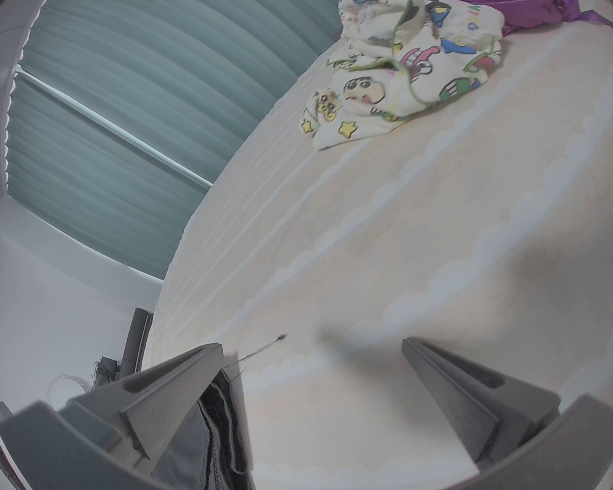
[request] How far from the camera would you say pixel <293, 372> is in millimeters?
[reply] Approx. 126 millimetres
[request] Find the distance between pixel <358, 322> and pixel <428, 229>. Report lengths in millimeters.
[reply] Approx. 68 millimetres
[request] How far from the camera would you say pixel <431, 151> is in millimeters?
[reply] Approx. 120 millimetres
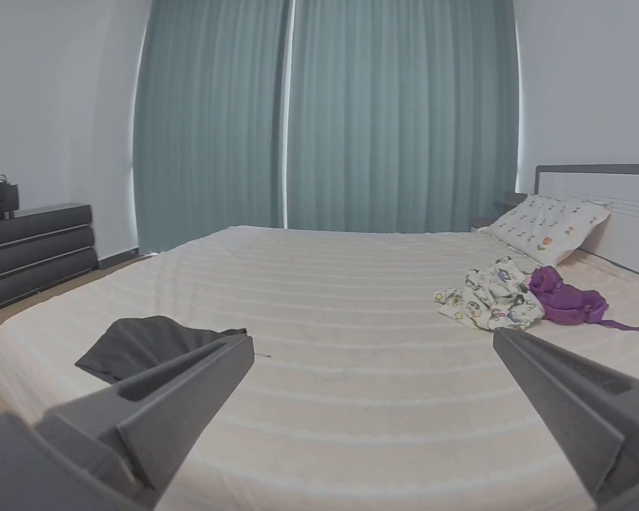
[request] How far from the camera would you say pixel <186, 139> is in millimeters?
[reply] Approx. 2021 millimetres
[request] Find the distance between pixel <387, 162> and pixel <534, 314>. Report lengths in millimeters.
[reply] Approx. 1488 millimetres
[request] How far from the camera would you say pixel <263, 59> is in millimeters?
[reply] Approx. 1698 millimetres
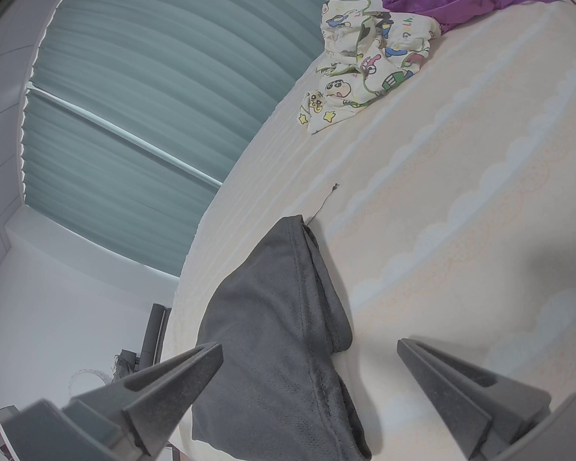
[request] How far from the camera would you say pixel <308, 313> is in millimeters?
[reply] Approx. 132 millimetres
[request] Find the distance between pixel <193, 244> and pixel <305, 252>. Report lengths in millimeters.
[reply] Approx. 1322 millimetres
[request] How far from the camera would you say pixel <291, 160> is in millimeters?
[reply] Approx. 359 millimetres
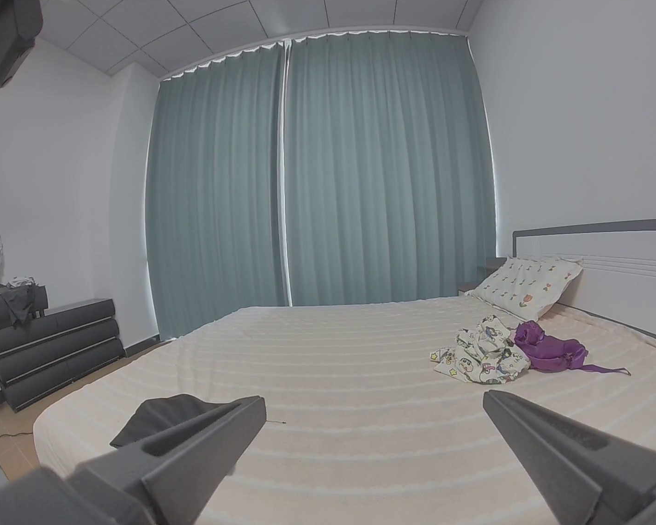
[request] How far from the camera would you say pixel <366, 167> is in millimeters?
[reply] Approx. 1869 millimetres
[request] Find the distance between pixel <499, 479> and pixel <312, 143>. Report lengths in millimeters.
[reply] Approx. 2207 millimetres
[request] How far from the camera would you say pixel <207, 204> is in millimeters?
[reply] Approx. 2121 millimetres
